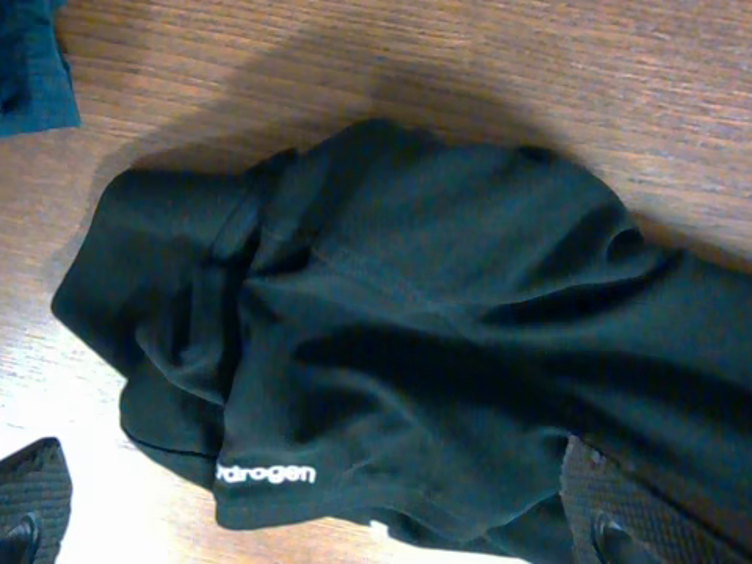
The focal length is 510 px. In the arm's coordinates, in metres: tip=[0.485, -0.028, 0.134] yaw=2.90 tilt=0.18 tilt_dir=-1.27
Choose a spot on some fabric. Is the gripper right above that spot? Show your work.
Fabric: pixel (383, 310)
Spot straight below the gripper: (344, 287)
Gap right in the picture ≈ 0.015 m
Gap up in the picture ≈ -0.013 m
Picture right, in the arm's axes = (cos(yaw), sin(yaw)) = (cos(2.90), sin(2.90)) = (-0.971, 0.239)
Picture up, in the arm's axes = (-sin(yaw), cos(yaw)) = (-0.239, -0.971)
Move = gap right * picture right + gap up * picture up = 0.015 * (-0.971, 0.239) + (-0.013) * (-0.239, -0.971) = (-0.011, 0.016) m
Target = tip + move = (0.485, -0.028) + (-0.011, 0.016) = (0.474, -0.012) m
Length of the move = sqrt((-0.011)^2 + 0.016^2) = 0.019 m
Lined up (within 0.02 m)? 0.019 < 0.02, so yes
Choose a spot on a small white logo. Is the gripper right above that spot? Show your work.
Small white logo: pixel (232, 475)
Spot straight below the gripper: (344, 287)
Gap right in the picture ≈ -0.044 m
Gap up in the picture ≈ -0.081 m
Picture right, in the arm's axes = (cos(yaw), sin(yaw)) = (cos(2.90), sin(2.90)) = (-0.971, 0.239)
Picture up, in the arm's axes = (-sin(yaw), cos(yaw)) = (-0.239, -0.971)
Move = gap right * picture right + gap up * picture up = -0.044 * (-0.971, 0.239) + (-0.081) * (-0.239, -0.971) = (0.062, 0.068) m
Target = tip + move = (0.485, -0.028) + (0.062, 0.068) = (0.547, 0.040) m
Length of the move = sqrt(0.062^2 + 0.068^2) = 0.092 m
Lined up (within 0.02 m)? 0.092 >= 0.02, so no
